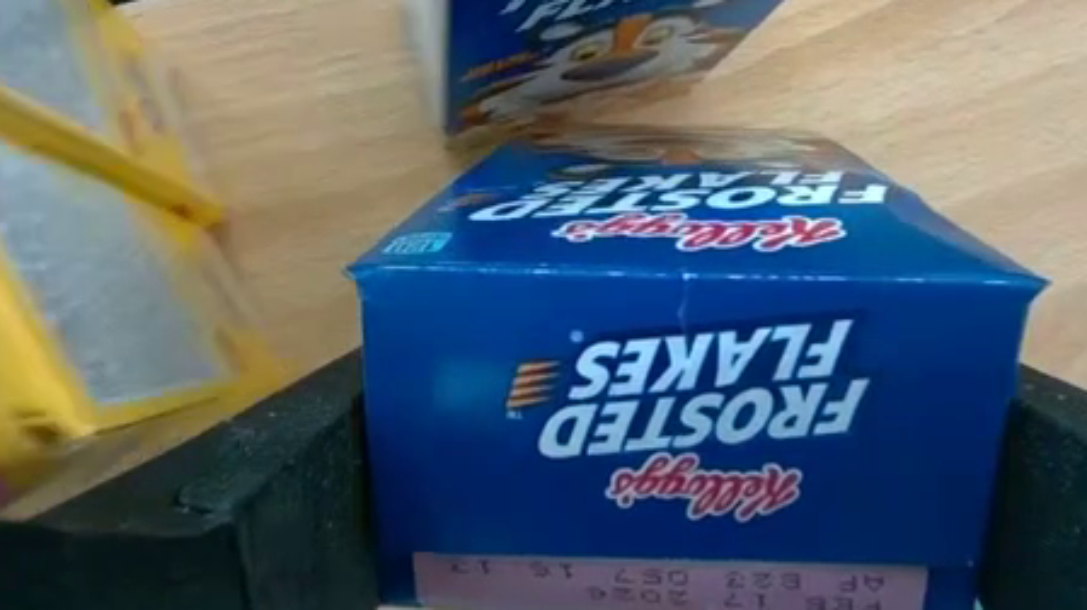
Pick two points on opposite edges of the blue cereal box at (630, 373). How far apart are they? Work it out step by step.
True span ≈ 6.4 cm
Edge pixels: (367, 353), (1007, 402)
Span in pixels = √((1007 − 367)² + (402 − 353)²) = 642 px
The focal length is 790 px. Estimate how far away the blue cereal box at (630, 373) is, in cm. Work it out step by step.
Distance = focal length × true span / span in pixels = 790 × 6.4 / 642 = 7.9 cm
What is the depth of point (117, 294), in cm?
10.3
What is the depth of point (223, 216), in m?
0.190
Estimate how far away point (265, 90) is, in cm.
20.0
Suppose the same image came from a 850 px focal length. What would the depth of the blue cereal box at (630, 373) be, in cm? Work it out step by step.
Distance = focal length × true span / span in pixels = 850 × 6.4 / 642 = 8.5 cm
